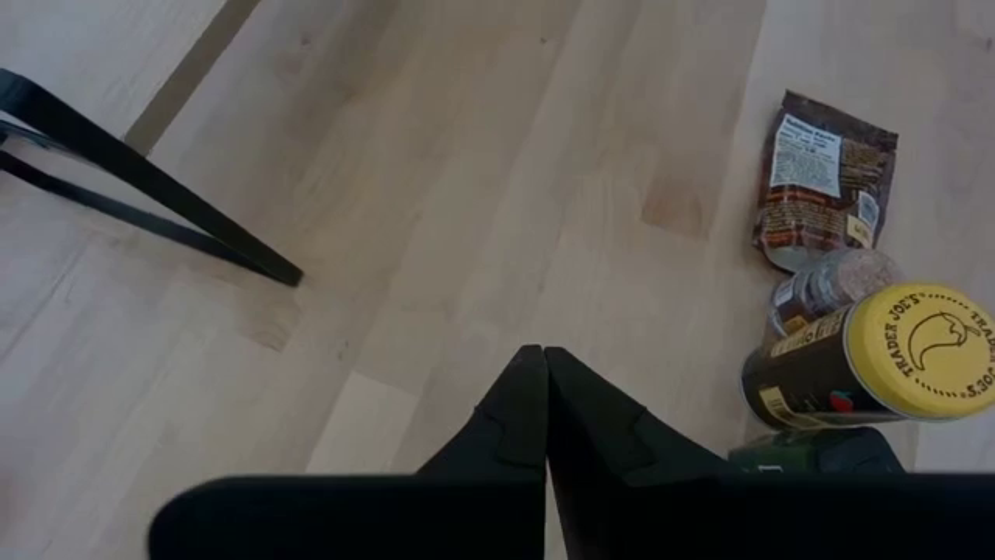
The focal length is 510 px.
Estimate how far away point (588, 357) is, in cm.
28.6
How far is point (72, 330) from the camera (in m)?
0.30
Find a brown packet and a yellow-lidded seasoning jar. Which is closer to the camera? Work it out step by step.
Brown packet: pixel (827, 173), depth: about 30.6 cm
Yellow-lidded seasoning jar: pixel (890, 360), depth: about 17.3 cm
Comparison: 17.3 < 30.6
Closer to the camera: yellow-lidded seasoning jar
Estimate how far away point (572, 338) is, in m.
0.29
